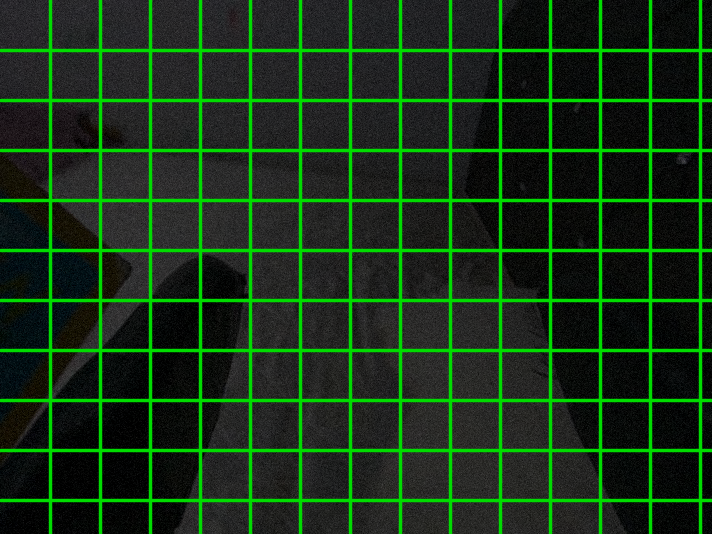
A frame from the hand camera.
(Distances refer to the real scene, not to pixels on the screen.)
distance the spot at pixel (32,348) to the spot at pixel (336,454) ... 40 centimeters
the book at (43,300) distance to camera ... 24 centimeters
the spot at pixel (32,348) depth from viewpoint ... 23 centimeters
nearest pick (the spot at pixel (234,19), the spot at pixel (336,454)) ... The spot at pixel (336,454)
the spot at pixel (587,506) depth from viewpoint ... 34 centimeters
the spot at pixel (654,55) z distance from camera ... 58 centimeters
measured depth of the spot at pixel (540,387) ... 44 centimeters
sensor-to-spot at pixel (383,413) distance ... 51 centimeters
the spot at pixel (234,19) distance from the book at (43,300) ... 120 centimeters
